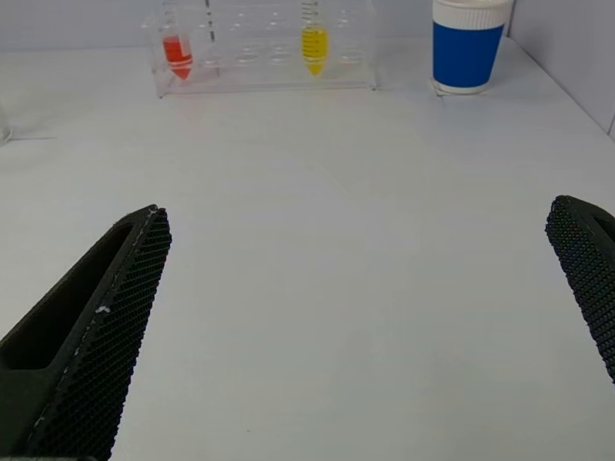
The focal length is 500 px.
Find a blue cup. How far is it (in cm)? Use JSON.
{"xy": [472, 6], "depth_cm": 45.0}
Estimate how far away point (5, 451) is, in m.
0.065
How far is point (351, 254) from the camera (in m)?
0.321
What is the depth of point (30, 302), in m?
0.296
